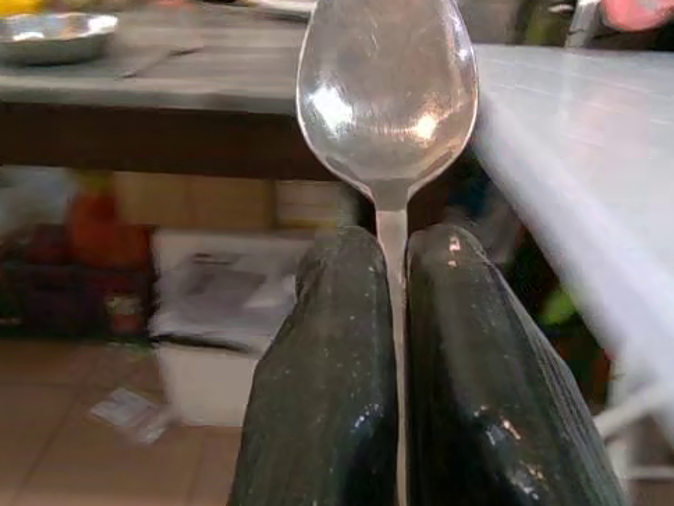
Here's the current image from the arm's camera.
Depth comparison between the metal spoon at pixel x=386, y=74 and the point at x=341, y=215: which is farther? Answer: The point at x=341, y=215 is more distant.
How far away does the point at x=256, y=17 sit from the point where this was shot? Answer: Depth: 88 cm.
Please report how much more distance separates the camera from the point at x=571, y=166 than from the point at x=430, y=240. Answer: That's about 28 cm.
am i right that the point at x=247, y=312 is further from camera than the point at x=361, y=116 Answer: yes
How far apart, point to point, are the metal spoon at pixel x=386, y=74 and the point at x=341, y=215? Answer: Roughly 104 cm in a straight line.
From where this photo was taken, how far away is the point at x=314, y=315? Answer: Around 7 cm.
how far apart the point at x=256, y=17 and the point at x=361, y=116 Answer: Around 84 cm, point to point.
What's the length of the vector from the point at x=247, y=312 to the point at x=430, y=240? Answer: The distance is about 89 cm.
